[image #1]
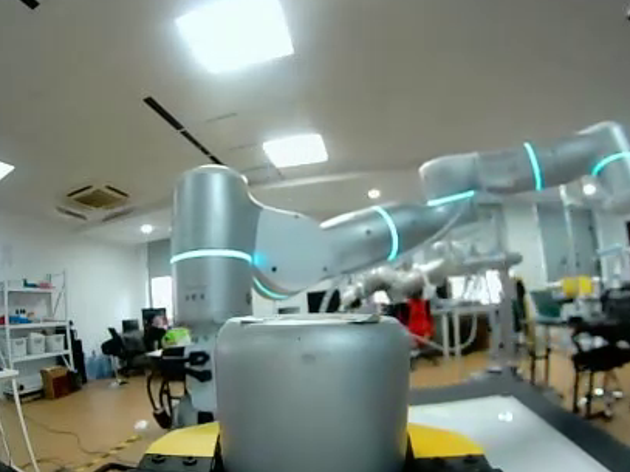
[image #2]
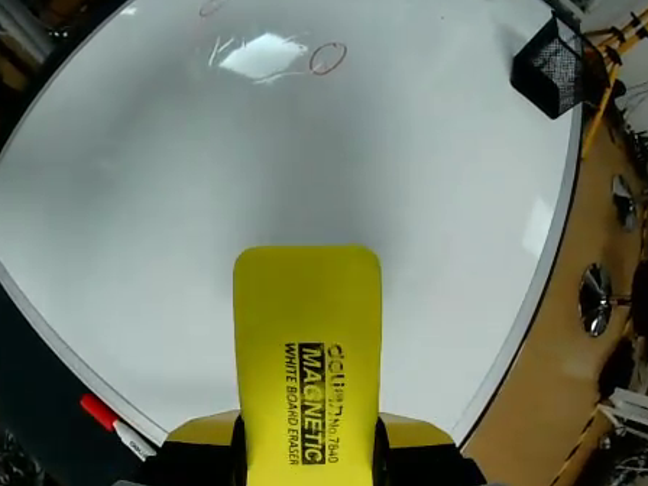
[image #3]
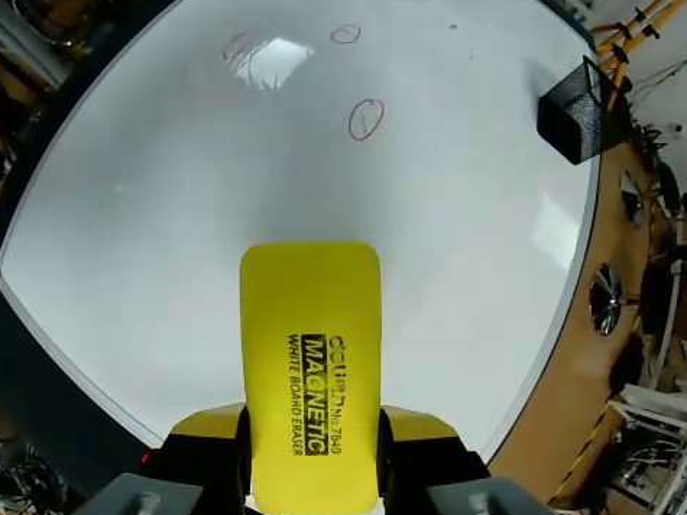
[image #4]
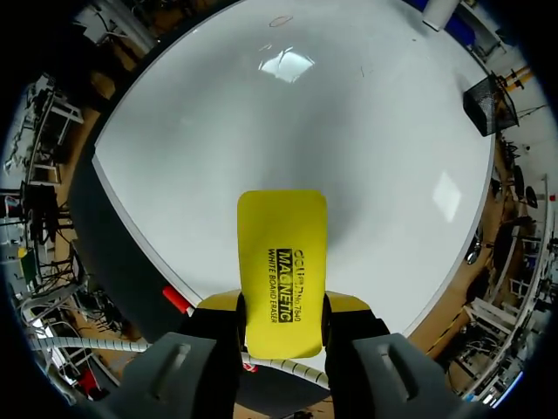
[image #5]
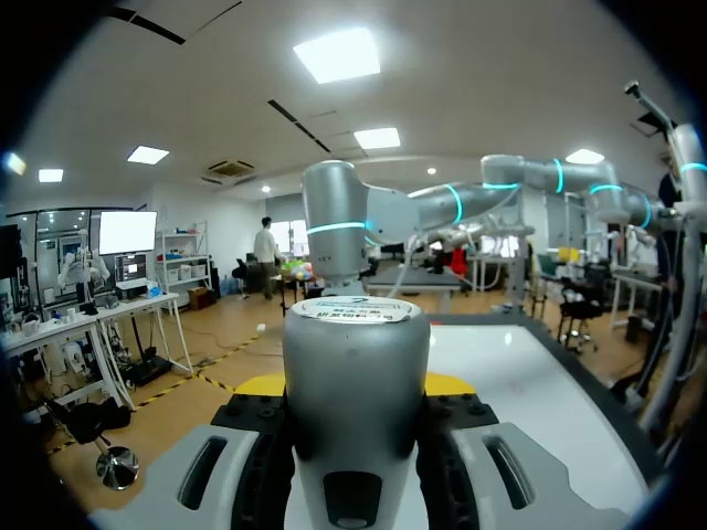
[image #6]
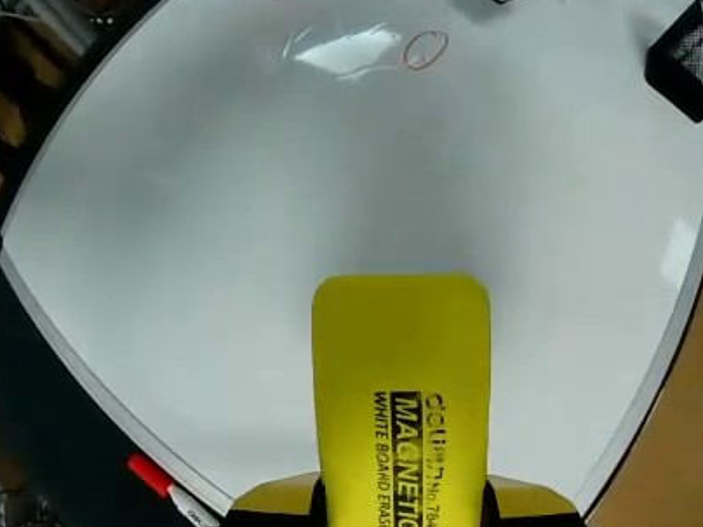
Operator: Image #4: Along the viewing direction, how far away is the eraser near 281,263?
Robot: The camera is 0.3 feet from the eraser near 281,263.
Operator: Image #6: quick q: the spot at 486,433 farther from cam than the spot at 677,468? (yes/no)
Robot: No
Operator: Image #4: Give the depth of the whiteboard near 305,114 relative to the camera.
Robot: The whiteboard near 305,114 sits about 0.6 feet away.
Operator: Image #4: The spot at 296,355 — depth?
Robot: It's 0.3 feet away.
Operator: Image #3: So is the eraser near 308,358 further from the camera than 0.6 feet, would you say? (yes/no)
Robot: No
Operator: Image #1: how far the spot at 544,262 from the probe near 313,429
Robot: roughly 18.7 feet
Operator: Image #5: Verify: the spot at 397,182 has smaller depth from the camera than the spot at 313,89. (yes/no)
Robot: No
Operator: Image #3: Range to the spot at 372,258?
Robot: Approximately 0.3 feet.
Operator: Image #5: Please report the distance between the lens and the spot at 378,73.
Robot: About 5.1 feet from the camera.
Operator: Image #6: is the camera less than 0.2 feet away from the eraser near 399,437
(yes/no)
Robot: No
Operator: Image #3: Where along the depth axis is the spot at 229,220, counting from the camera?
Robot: About 0.7 feet.
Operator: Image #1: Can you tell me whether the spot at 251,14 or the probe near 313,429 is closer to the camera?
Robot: It looks like the probe near 313,429 is nearer.
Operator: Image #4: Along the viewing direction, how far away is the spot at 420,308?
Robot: 0.5 feet or so.
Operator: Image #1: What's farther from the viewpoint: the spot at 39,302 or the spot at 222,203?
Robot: It's the spot at 39,302.
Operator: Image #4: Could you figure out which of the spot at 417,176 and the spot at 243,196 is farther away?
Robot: I'd go with the spot at 417,176.
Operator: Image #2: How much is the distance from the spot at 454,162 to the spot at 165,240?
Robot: Around 0.8 feet, point to point.
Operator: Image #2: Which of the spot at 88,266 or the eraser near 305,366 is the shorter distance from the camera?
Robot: The eraser near 305,366 is in front.
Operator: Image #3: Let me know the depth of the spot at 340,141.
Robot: Its depth is about 0.8 feet.
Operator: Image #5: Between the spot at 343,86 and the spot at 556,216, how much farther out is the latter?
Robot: That's about 6.7 feet.
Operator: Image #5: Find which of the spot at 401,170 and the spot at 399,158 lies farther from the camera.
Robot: The spot at 401,170 is farther.
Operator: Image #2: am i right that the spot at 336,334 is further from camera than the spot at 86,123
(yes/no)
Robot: No
